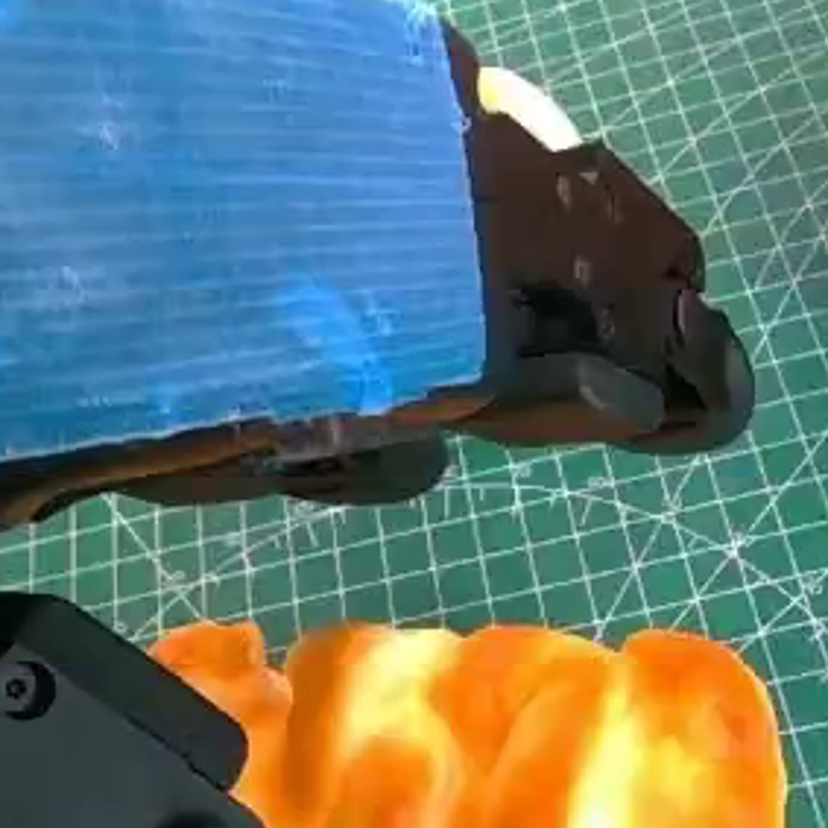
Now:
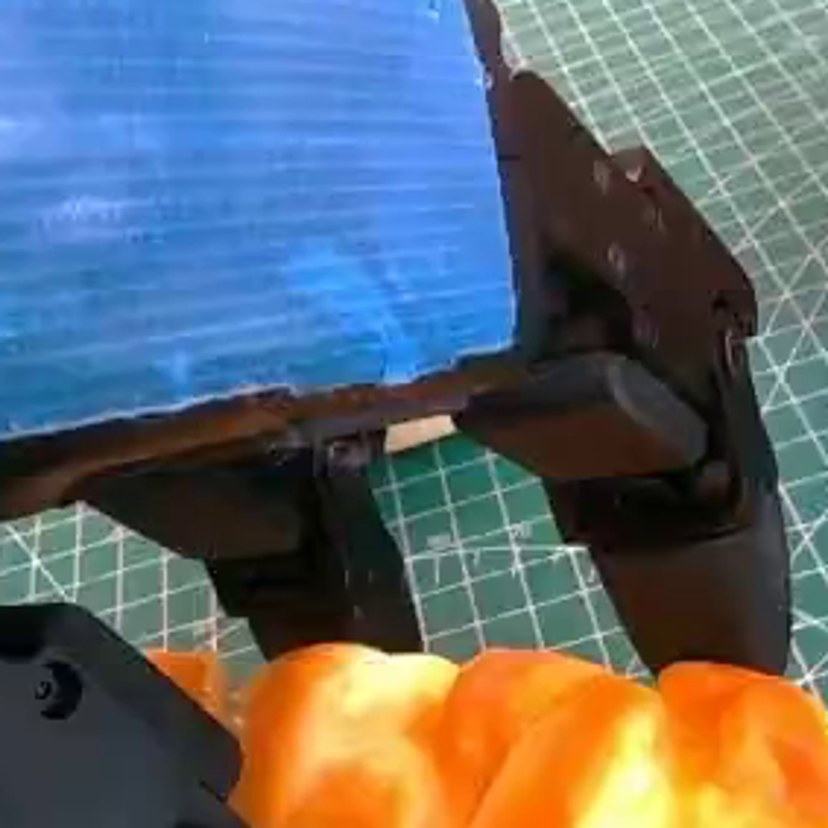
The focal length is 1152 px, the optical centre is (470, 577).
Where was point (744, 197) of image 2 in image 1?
[748, 131]
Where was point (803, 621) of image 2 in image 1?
[761, 581]
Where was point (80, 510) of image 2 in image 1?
hidden
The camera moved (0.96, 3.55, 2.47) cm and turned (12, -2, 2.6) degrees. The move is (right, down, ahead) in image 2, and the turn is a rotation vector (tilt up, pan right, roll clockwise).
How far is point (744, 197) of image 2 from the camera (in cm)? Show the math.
In image 1: (748, 131)
Lens distortion: small
Without the rotation = (748, 131) rotated by (-12, 2, -2.6) degrees = (760, 376)
Shift in y = 376 - 197 = 179 px
Pixels from centre = 376 - 577 = -201 px
Depth = (focal length × move down - pixels from centre × move ahead) / shift = (1152 × 3.55 - (-201) × 2.47) / 179 = (4089.6 - (-496.47)) / 179 = 4586.07 / 179 = 25.6 cm
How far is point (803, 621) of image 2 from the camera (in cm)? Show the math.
In image 1: (761, 581)
Lens distortion: small
Without the rotation = (761, 581) rotated by (-12, 2, -2.6) degrees = (817, 812)
Shift in y = 812 - 621 = 191 px
Pixels from centre = 812 - 577 = 235 px
Depth = (focal length × move down - pixels from centre × move ahead) / shift = (1152 × 3.55 - 235 × 2.47) / 191 = (4089.6 - 580.45) / 191 = 3509.15 / 191 = 18.4 cm
